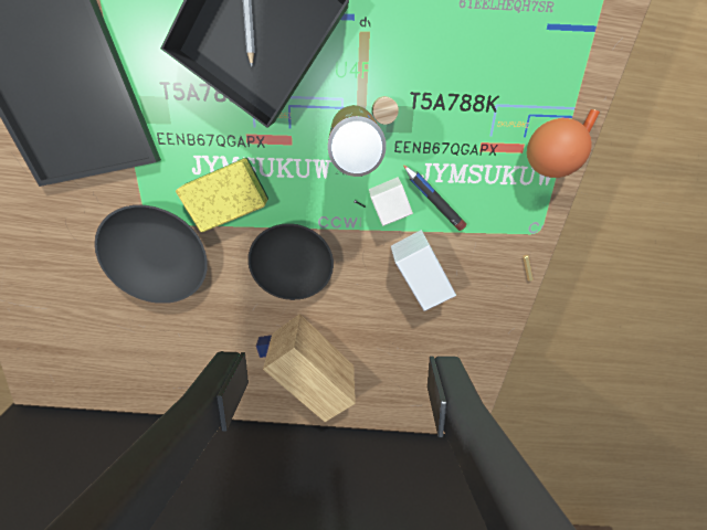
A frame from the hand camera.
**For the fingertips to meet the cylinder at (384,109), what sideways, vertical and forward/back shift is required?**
right 1.1 inches, up 3.7 inches, forward 14.2 inches

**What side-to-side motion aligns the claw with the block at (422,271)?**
right 3.2 inches

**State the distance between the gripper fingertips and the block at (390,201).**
14.0 inches

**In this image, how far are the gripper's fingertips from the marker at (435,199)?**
15.6 inches

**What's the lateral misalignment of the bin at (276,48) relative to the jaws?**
left 3.6 inches

